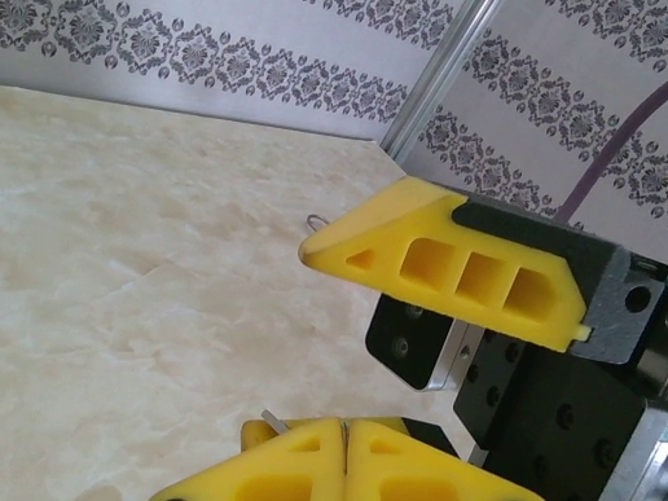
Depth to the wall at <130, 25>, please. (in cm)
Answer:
53
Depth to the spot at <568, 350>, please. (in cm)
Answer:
11
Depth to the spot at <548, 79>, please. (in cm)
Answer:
71
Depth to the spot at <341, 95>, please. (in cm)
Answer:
76
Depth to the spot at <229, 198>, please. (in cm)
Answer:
53
